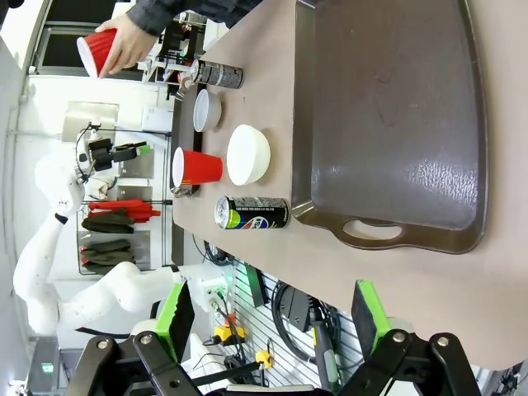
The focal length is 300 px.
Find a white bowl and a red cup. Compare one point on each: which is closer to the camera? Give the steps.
White bowl: at (248, 148), depth ≈ 52.1 cm
Red cup: at (195, 168), depth ≈ 69.4 cm
Comparison: 52.1 < 69.4
Closer to the camera: white bowl
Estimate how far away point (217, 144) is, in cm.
77.0
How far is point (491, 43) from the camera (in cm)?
20.2
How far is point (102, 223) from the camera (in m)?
3.522
